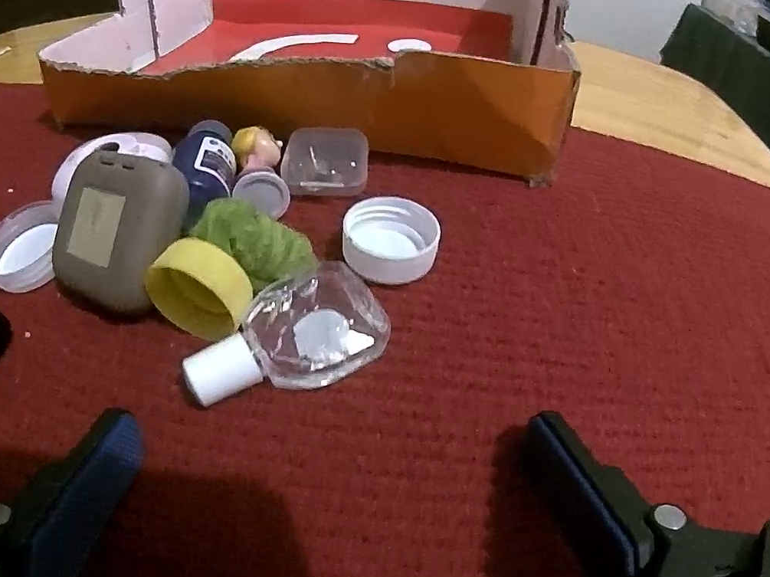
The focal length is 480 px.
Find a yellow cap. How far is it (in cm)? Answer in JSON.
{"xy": [200, 286], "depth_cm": 12.3}
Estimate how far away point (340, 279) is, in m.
0.140
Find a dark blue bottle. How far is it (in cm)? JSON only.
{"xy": [208, 163], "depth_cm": 15.8}
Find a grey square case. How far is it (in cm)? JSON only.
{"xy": [119, 232], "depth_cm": 12.9}
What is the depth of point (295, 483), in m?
0.106
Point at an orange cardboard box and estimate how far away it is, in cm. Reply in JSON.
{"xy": [472, 113], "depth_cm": 17.1}
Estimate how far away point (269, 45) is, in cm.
32.0
